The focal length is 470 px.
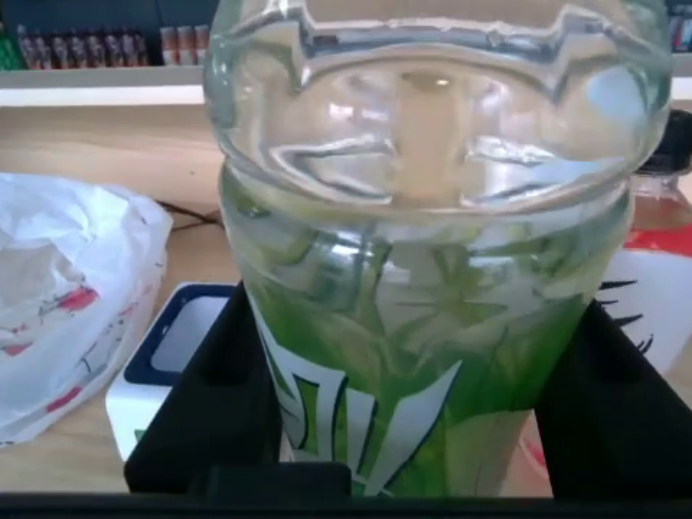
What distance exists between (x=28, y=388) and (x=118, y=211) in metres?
0.22

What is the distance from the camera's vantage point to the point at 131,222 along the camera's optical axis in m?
0.48

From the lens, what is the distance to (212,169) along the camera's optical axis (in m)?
0.63

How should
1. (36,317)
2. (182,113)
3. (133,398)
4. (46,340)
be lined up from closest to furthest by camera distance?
1. (133,398)
2. (46,340)
3. (36,317)
4. (182,113)

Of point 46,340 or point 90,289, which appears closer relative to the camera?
point 46,340

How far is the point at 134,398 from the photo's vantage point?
0.913ft

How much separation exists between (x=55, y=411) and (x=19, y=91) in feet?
1.15

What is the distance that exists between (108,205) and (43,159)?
9.31 inches

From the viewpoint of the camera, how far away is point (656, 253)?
0.17m

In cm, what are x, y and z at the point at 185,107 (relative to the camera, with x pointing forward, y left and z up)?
(58.6, 19.6, 18.6)

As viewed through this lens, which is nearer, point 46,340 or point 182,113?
point 46,340

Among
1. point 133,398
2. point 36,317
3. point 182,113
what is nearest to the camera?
point 133,398

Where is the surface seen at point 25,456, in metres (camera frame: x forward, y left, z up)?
(0.315, 0.208, -0.128)

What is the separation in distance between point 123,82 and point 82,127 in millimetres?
179

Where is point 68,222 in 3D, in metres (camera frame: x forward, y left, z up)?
(0.509, 0.291, 0.039)

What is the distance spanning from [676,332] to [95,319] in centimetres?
37.9

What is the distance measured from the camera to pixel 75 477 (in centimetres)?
29.8

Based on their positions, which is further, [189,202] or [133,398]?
[189,202]

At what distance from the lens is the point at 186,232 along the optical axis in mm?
602

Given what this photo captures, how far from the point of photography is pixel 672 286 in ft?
0.55

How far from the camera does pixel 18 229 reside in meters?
0.51

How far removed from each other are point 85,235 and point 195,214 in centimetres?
16.0

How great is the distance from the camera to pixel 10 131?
64.3cm
